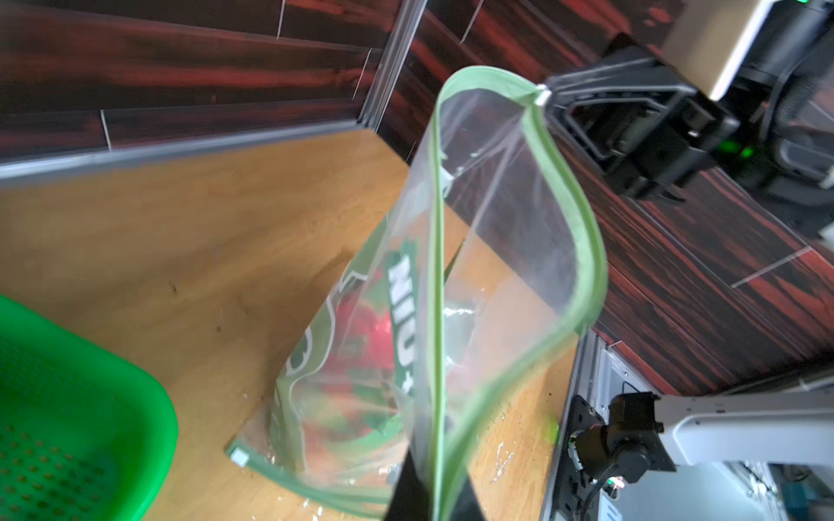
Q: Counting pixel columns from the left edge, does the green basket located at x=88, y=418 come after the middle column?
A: no
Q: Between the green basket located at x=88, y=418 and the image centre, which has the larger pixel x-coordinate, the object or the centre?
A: the centre
